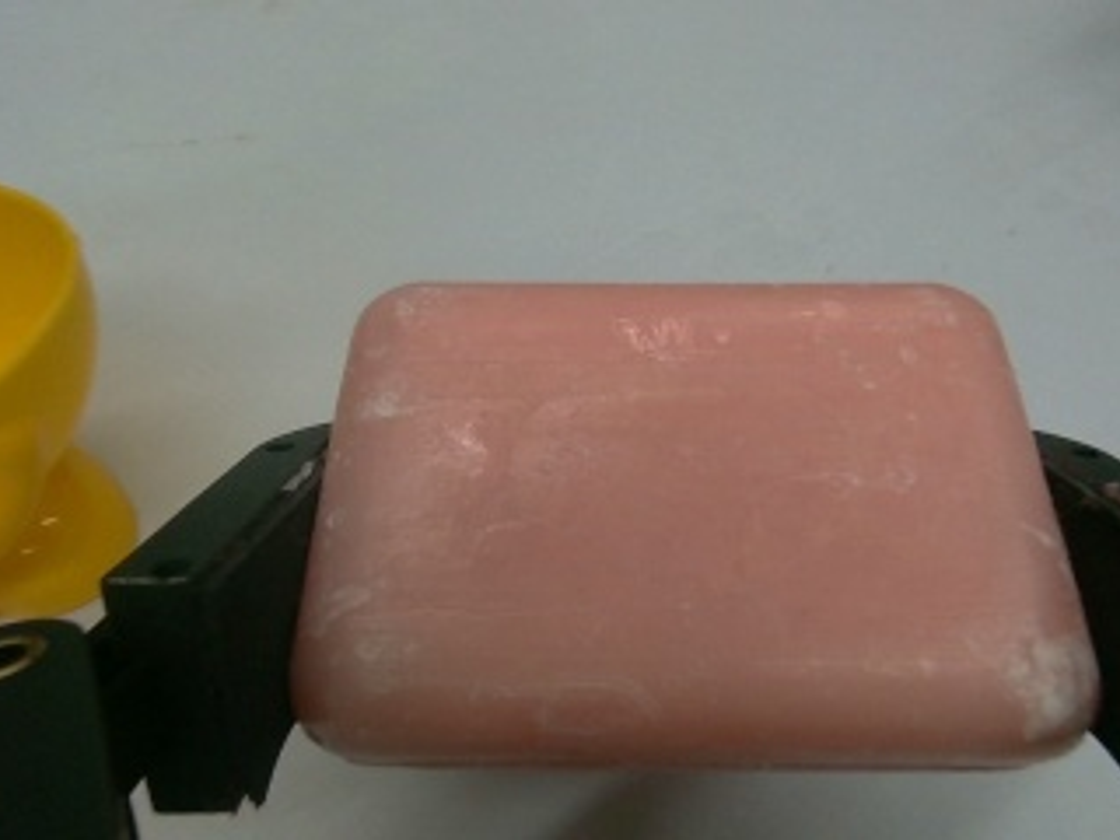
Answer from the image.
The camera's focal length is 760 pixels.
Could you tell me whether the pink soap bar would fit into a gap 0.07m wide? yes
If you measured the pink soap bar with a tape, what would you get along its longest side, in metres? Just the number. 0.069
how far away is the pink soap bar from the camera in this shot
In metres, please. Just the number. 0.069
